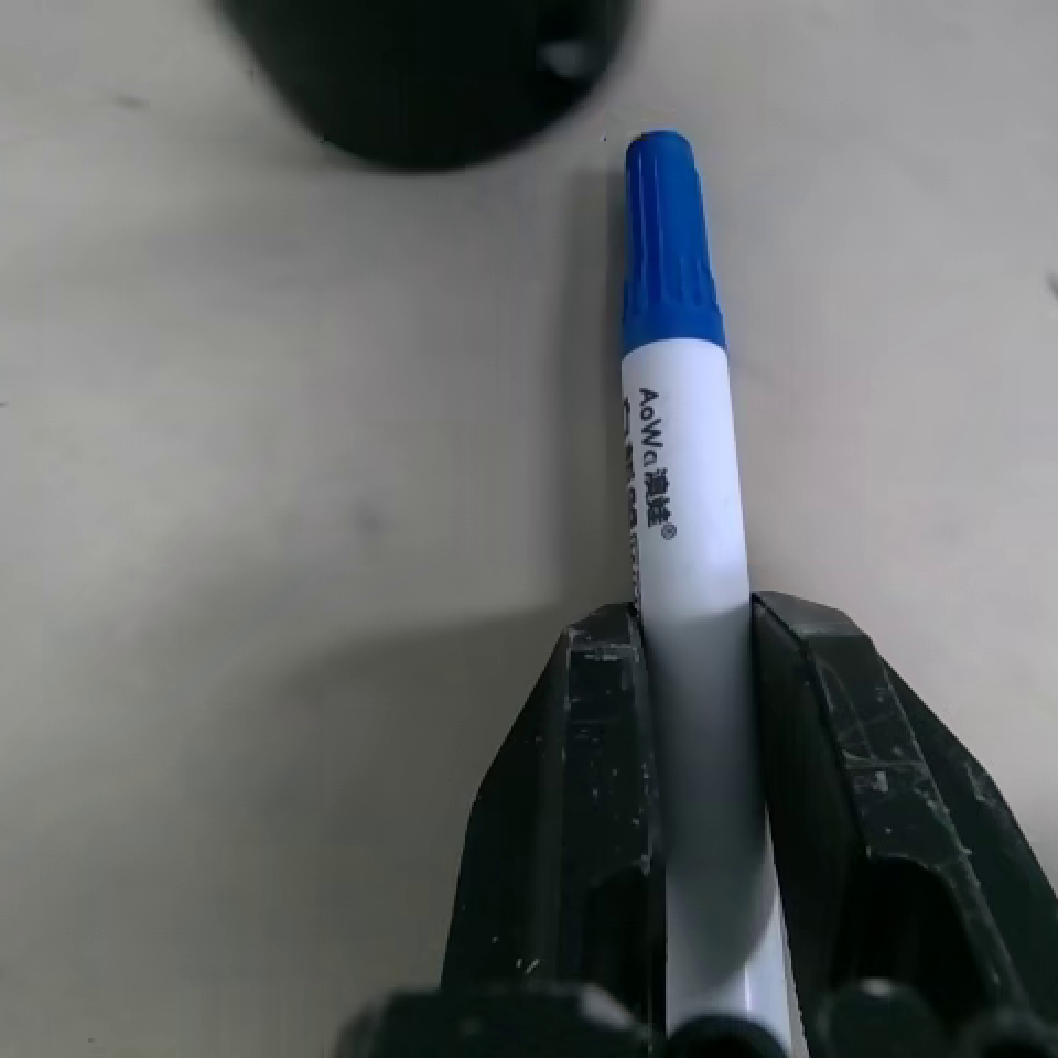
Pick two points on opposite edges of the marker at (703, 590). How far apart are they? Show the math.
Real span ≈ 1.2 cm
Opposite edges: (637, 595), (749, 587)
Span in pixels = √((749 − 637)² + (595 − 587)²) = 112 px
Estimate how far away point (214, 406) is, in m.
0.127
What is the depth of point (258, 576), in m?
0.120
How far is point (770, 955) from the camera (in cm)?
8.6
